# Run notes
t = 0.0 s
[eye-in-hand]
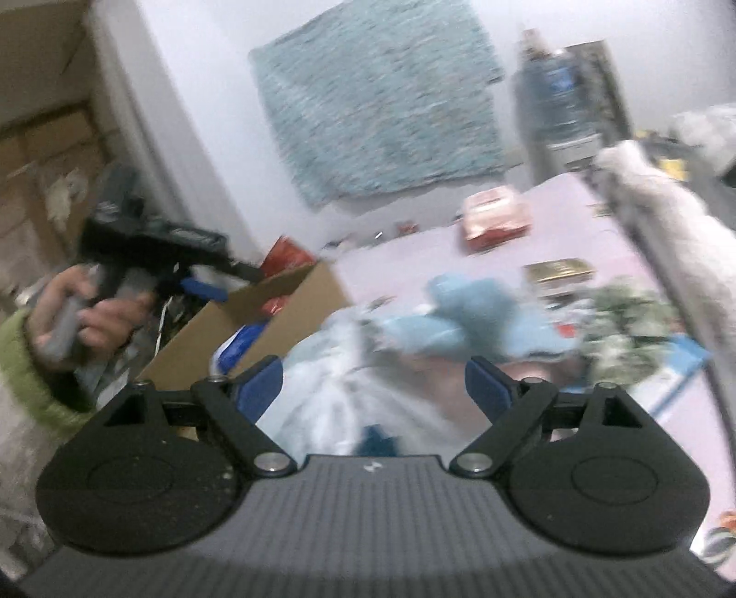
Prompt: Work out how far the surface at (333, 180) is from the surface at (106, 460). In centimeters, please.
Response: about 184 cm

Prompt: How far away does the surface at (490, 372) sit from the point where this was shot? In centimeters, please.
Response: about 11 cm

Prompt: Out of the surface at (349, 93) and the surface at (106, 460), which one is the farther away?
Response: the surface at (349, 93)

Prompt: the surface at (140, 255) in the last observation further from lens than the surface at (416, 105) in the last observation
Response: no

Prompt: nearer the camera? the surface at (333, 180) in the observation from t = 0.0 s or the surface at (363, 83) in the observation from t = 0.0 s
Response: the surface at (363, 83) in the observation from t = 0.0 s

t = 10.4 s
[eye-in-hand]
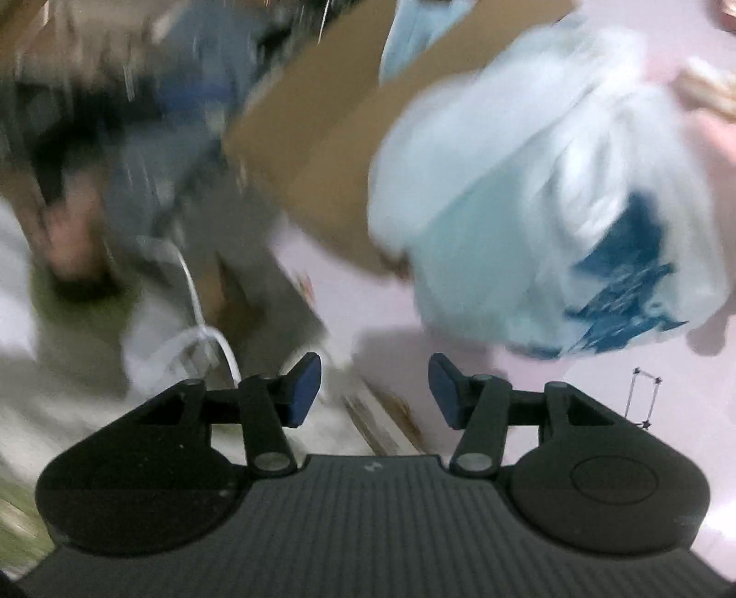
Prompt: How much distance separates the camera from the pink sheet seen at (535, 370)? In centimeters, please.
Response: about 21 cm

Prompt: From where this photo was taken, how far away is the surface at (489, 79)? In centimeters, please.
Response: about 16 cm

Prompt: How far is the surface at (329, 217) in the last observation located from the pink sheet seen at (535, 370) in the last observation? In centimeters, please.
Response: about 20 cm

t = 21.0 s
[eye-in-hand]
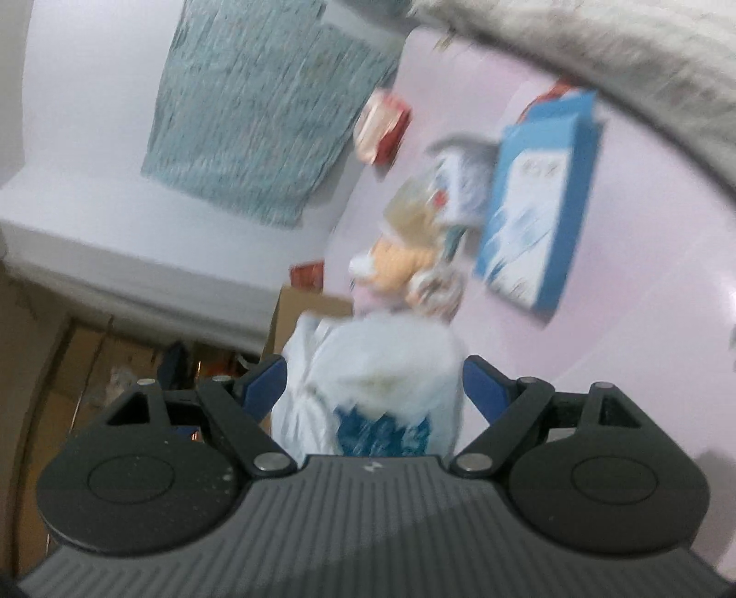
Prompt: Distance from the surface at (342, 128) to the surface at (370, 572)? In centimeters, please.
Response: about 182 cm

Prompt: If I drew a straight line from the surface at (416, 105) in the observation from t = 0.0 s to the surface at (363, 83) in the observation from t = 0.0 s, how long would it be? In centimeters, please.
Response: about 29 cm

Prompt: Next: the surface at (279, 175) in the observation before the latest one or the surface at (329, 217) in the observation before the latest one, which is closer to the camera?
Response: the surface at (329, 217) in the observation before the latest one

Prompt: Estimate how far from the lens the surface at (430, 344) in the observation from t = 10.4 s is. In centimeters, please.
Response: about 26 cm

